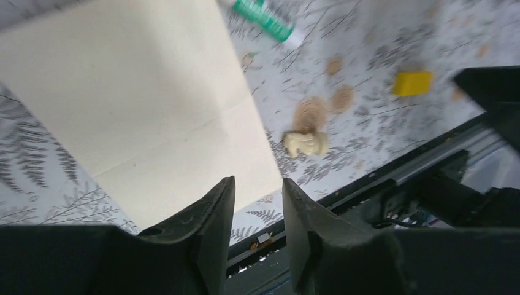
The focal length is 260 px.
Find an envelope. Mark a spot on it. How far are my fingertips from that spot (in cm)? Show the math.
Where the fingertips would meet: at (257, 183), depth: about 14.9 cm
Envelope: at (119, 67), depth: about 17.0 cm
Forward = object depth - fingertip depth = 17.0 - 14.9 = 2.1 cm
Right of the fingertips: about -8.9 cm
Down from the fingertips: about -7.2 cm
Total distance = sqrt(forward^2 + right^2 + down^2) = sqrt(2.1^2 + (-8.9)^2 + (-7.2)^2) = 11.6 cm
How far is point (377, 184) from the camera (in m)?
0.38
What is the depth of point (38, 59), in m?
0.15
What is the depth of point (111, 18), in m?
0.16
